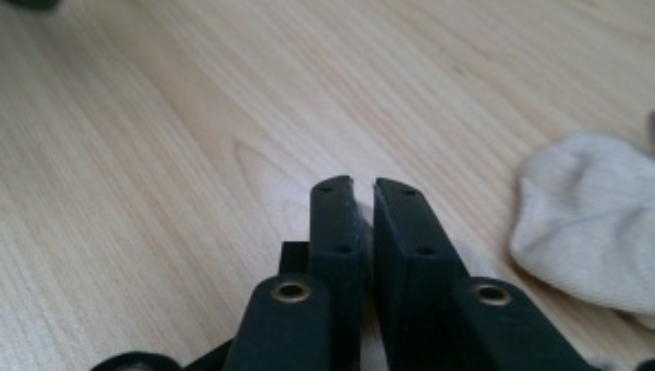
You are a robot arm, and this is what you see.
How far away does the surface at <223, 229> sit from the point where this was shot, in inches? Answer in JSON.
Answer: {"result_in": 6.0}
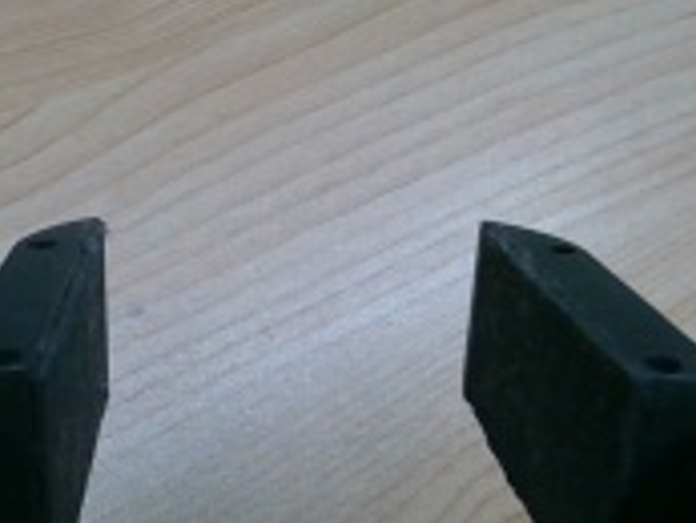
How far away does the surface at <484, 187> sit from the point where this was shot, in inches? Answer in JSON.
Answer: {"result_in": 7.5}
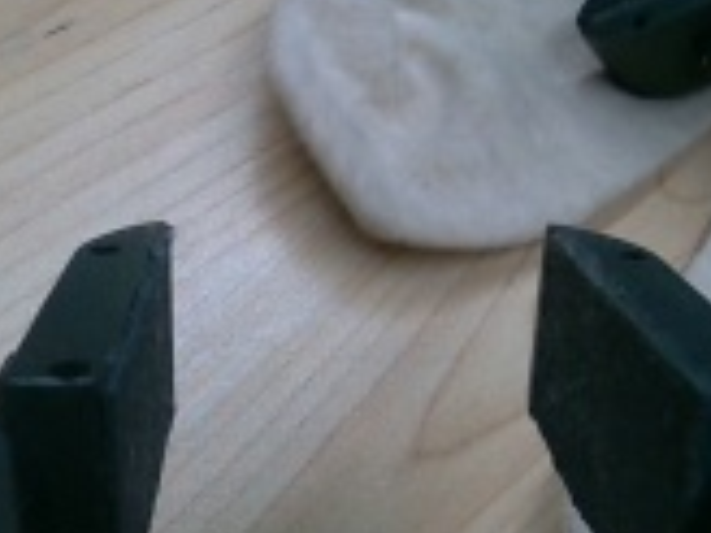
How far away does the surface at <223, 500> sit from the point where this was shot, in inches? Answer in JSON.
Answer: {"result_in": 5.5}
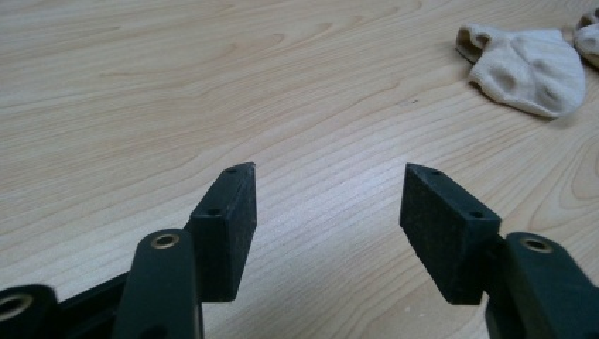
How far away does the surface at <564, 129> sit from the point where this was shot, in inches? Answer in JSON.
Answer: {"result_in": 8.7}
